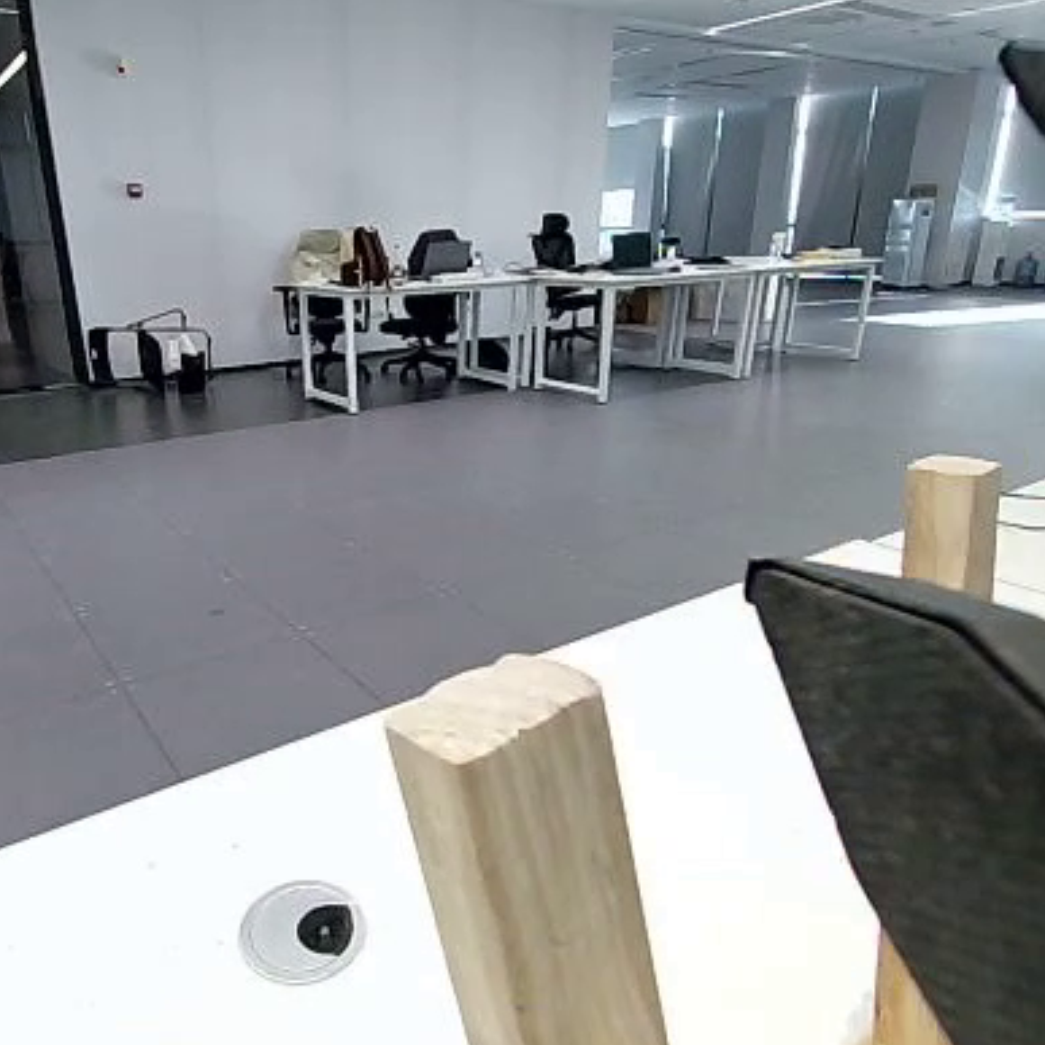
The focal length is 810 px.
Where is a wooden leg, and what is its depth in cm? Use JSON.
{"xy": [506, 762], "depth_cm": 10.1}
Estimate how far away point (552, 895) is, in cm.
10.8
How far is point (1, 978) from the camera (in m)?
0.375
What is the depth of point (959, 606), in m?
0.068
